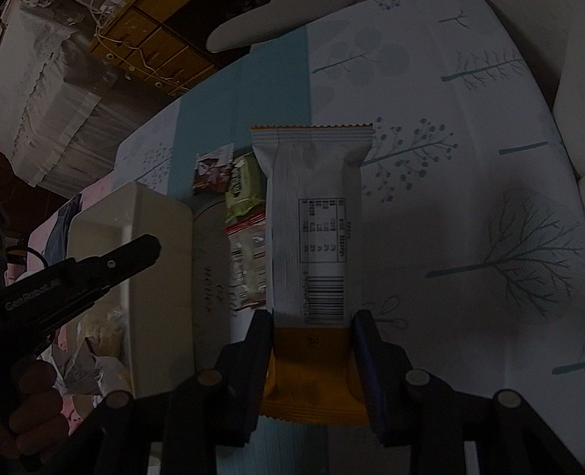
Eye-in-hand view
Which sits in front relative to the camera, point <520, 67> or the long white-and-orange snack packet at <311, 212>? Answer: The long white-and-orange snack packet at <311, 212>.
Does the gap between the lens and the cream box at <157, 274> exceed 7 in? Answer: Yes.
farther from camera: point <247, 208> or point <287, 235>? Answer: Point <247, 208>.
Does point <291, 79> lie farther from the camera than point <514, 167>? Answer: Yes.
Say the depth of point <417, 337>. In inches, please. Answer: 8.0 in.
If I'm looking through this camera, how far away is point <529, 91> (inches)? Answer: 6.9 in.
